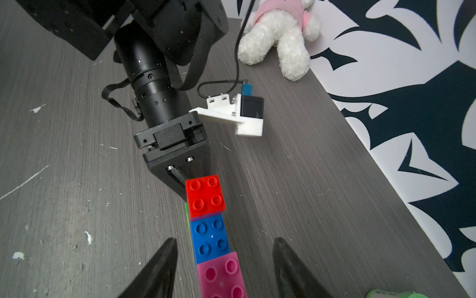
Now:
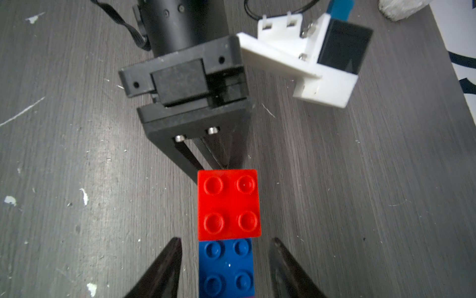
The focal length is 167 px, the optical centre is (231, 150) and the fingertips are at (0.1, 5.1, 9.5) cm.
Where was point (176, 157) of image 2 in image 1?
[168, 181]
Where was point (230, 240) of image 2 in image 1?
[210, 218]
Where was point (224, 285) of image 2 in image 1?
[210, 248]
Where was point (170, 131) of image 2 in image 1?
[164, 164]
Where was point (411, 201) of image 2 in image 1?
[332, 189]
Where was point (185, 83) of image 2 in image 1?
[172, 136]
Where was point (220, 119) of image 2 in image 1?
[193, 151]
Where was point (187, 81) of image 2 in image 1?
[173, 135]
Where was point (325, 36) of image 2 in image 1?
[241, 103]
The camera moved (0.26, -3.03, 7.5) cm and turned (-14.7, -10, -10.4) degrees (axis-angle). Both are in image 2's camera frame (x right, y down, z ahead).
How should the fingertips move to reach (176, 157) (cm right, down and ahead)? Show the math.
Match in image 1: (168, 181)
Lens distortion: small, but non-square pixels can throw off triangulation
Depth by eye ~ 11.5 cm
Right of the camera = (x - centre x) * depth / focal length = (176 - 231) * 11.5 / 167 = -3.8 cm
Down from the camera = (y - centre y) * depth / focal length = (157 - 150) * 11.5 / 167 = 0.5 cm
Offset = (right, down, depth) - fingertips = (-3.8, 0.5, 11.5) - (0.1, 5.1, 9.5) = (-3.9, -4.6, 2.0) cm
Would the fingertips close on that exact spot? no
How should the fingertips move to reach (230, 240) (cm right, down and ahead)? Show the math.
Match in image 1: (210, 218)
Lens distortion: small
Without the rotation = (210, 218) rotated by (14.7, 10, 10.4) degrees = (232, 170)
Parallax in y = 170 - 240 = -70 px
Pixels from centre = 170 - 150 = 20 px
Depth = (focal length * move down - pixels from centre * move ahead) / parallax = (167 * (-3.03) - 20 * 7.5) / (-70) = (-506.01 - 150) / (-70) = -656.01 / (-70) = 9.4 cm
Right of the camera ~ 0.0 cm
Down from the camera ~ 4.7 cm
Offset = (right, down, depth) - fingertips = (0.0, 4.7, 9.4) - (0.1, 5.1, 9.5) = (-0.1, -0.4, -0.1) cm
Would the fingertips close on that exact spot? yes
